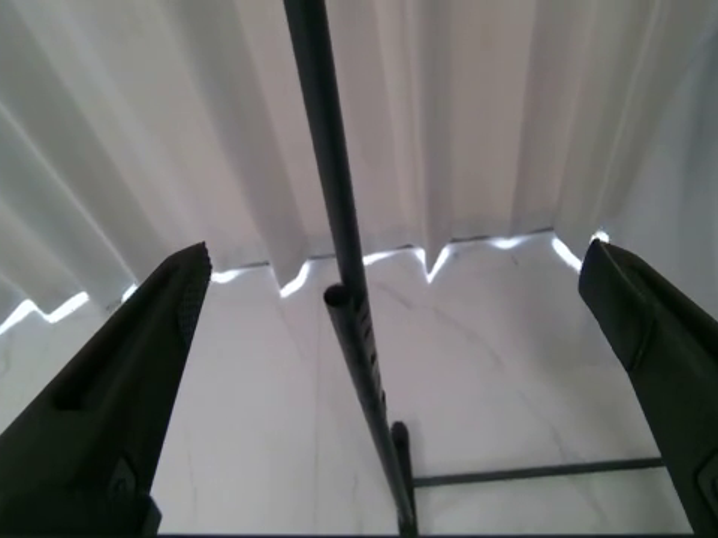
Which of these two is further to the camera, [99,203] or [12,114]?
[99,203]

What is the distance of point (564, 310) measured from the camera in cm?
123.8

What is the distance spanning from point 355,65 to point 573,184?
0.636m

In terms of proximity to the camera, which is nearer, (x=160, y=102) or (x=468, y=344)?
(x=160, y=102)

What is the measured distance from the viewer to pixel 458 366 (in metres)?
1.176

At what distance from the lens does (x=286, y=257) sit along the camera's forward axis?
1379 millimetres

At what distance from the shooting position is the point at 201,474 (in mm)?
1091

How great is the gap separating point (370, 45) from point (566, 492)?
97.6cm

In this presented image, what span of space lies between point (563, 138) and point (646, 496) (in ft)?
2.622

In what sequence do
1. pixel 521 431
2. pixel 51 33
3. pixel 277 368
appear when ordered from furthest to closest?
1. pixel 277 368
2. pixel 521 431
3. pixel 51 33

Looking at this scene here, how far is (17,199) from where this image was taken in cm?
113.8

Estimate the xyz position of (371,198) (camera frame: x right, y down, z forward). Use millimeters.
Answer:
(31, -184, 1270)

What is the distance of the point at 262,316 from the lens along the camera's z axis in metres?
1.351

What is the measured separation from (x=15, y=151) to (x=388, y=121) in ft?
2.742

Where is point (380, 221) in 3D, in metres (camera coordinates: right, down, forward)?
(0.058, -0.128, 1.340)

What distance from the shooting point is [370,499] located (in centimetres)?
101.0

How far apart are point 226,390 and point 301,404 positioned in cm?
20.1

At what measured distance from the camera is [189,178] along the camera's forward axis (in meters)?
1.194

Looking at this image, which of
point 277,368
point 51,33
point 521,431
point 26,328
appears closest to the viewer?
point 51,33

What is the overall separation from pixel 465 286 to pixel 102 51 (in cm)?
99.8

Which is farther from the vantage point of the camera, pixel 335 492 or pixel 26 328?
pixel 26 328

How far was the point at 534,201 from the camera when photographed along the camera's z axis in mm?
1298

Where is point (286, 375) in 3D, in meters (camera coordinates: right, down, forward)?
(-0.184, 0.270, 1.221)
